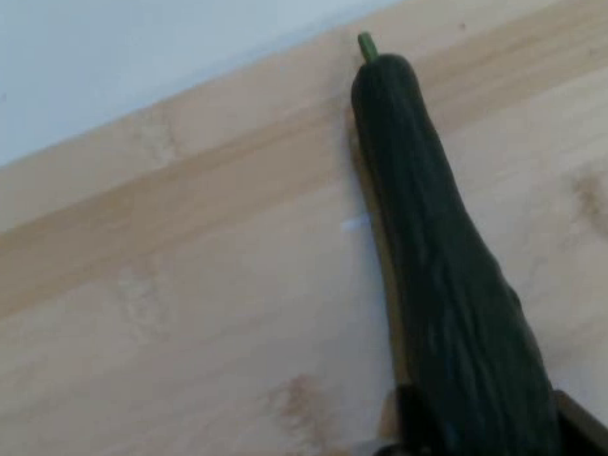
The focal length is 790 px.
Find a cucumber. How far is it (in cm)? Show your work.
Pixel: (474, 360)
Endpoints: (400, 315), (505, 280)
Size in pixels = √((505 − 400)² + (315 − 280)²) = 111 px
Physical size ≈ 2.4 cm
Depth = focal length × physical size / size in pixels = 790 × 2.4 / 111 = 17.1 cm
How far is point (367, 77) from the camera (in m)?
0.215
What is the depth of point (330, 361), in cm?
21.6
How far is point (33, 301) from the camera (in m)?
0.224
